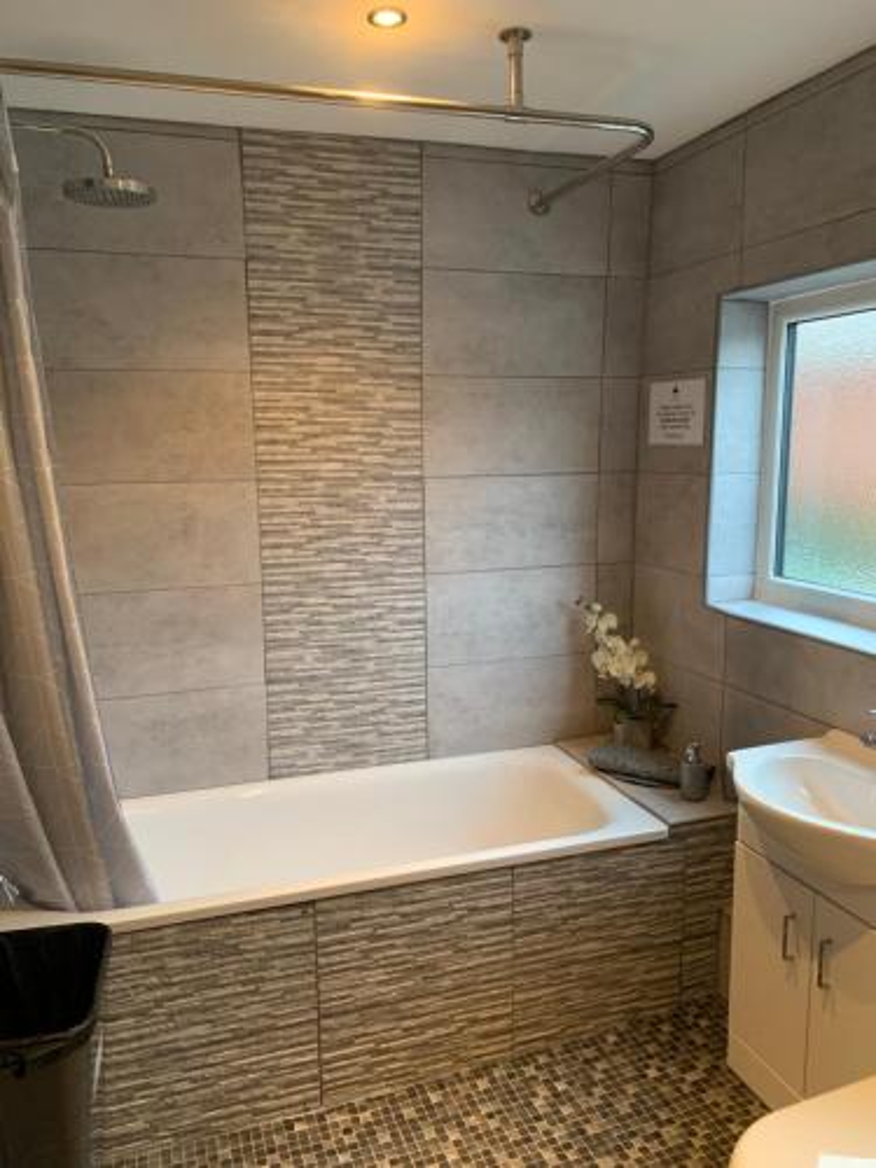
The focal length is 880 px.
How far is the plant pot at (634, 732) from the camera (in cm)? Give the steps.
Edge pixels: (613, 732), (652, 732)
Physical size ≈ 13.3 cm
Size in pixels = 652 - 613 = 39 px
Depth = focal length × physical size / size in pixels = 880 × 13.3 / 39 = 300.1 cm
